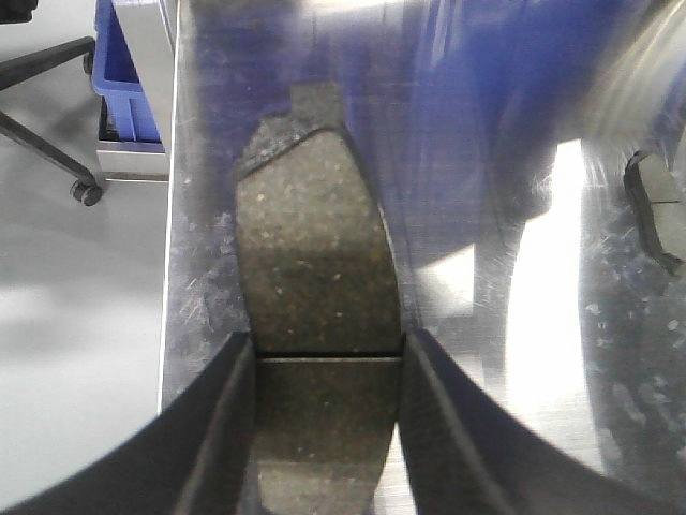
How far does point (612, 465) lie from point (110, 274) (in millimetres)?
1109

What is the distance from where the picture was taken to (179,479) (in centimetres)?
6.6

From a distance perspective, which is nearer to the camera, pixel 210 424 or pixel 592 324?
pixel 210 424

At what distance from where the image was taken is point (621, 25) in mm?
549

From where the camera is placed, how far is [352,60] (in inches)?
19.37

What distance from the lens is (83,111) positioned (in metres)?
1.392

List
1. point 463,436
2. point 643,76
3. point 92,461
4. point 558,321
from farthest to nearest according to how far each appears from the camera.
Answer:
point 92,461 > point 643,76 > point 558,321 > point 463,436

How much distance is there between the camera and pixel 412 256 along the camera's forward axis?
1.379 feet

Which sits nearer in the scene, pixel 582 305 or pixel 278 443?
pixel 278 443

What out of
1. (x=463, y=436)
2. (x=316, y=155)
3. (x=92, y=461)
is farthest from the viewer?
(x=92, y=461)

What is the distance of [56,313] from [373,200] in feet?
4.104

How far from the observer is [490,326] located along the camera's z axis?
1.331ft

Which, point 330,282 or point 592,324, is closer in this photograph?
point 330,282

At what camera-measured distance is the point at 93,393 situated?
1119 millimetres

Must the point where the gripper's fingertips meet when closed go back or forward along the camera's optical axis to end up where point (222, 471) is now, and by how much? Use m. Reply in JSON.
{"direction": "back", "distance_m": 0.036}

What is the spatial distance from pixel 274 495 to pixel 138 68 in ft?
1.890

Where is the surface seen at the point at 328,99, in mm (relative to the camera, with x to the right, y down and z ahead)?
(0, -29, 115)

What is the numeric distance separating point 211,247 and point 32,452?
0.927 m

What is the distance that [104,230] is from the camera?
4.196 ft

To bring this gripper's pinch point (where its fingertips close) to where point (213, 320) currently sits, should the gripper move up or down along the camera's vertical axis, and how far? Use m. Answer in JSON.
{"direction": "down", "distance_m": 0.032}

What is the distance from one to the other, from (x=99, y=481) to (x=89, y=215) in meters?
1.347

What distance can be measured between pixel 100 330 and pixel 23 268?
24.0 cm

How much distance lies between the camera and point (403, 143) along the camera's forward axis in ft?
1.516

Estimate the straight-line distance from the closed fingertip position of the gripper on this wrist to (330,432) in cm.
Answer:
1.5

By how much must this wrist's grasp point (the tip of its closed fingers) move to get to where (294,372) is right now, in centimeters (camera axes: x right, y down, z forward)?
(-0.8, 0.0, -0.5)

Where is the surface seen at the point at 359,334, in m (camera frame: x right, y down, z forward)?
(0.006, 0.022, 0.113)

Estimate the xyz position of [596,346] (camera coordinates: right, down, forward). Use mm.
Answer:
(204, 86, 409)
